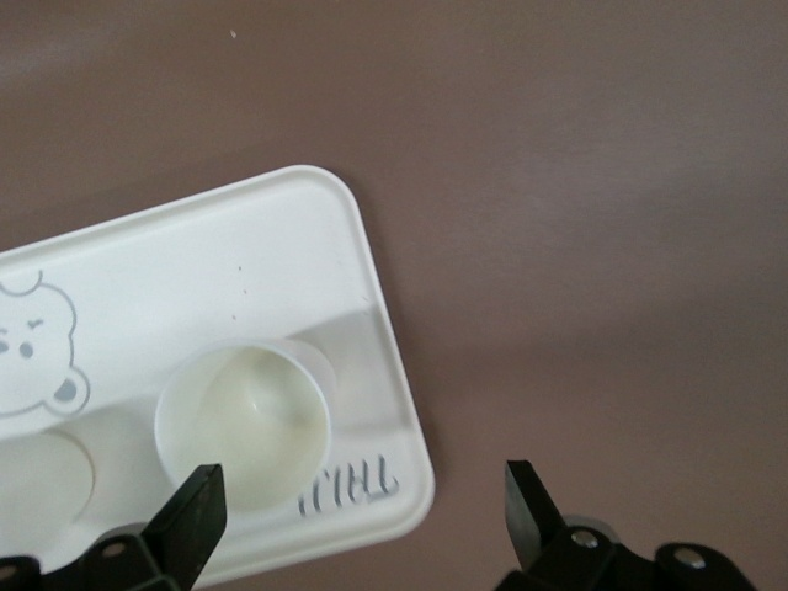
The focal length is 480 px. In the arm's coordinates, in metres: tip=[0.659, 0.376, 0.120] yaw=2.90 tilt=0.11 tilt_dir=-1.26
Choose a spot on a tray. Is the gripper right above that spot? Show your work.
Tray: at (261, 257)
Going straight down, the gripper lands at: (388, 391)
Error right in the image ≈ -0.075 m
Error up in the image ≈ 0.082 m
Image right, in the arm's axes = (cos(yaw), sin(yaw)) = (cos(2.90), sin(2.90)) = (-0.971, 0.239)
Image up, in the arm's axes = (-sin(yaw), cos(yaw)) = (-0.239, -0.971)
Move = error right × image right + error up × image up = -0.075 × (-0.971, 0.239) + 0.082 × (-0.239, -0.971) = (0.053, -0.098) m
Target = tip + move = (0.659, 0.376) + (0.053, -0.098) = (0.712, 0.278) m
Distance to move = √(0.053² + (-0.098)²) = 0.111 m
Lined up (within 0.02 m)? 0.111 ≥ 0.02, so no
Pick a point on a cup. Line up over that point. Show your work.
Cup: at (241, 406)
Going straight down, the gripper lands at: (388, 391)
Error right in the image ≈ -0.090 m
Error up in the image ≈ -0.009 m
Image right, in the arm's axes = (cos(yaw), sin(yaw)) = (cos(2.90), sin(2.90)) = (-0.971, 0.239)
Image up, in the arm's axes = (-sin(yaw), cos(yaw)) = (-0.239, -0.971)
Move = error right × image right + error up × image up = -0.090 × (-0.971, 0.239) + (-0.009) × (-0.239, -0.971) = (0.090, -0.013) m
Target = tip + move = (0.659, 0.376) + (0.090, -0.013) = (0.749, 0.363) m
Distance to move = √(0.090² + (-0.013)²) = 0.091 m
Lined up before the move (within 0.02 m)? 0.091 ≥ 0.02, so no
